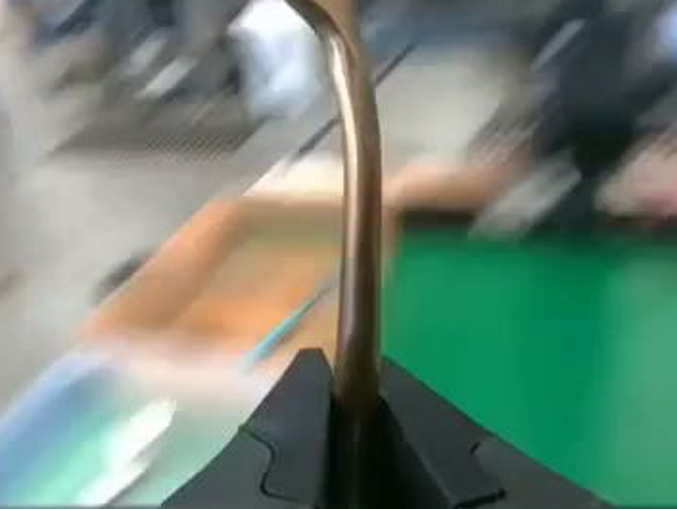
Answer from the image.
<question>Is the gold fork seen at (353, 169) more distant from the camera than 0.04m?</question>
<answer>yes</answer>
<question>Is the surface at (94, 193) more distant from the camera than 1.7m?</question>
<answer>yes</answer>
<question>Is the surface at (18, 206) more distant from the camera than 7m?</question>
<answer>no</answer>
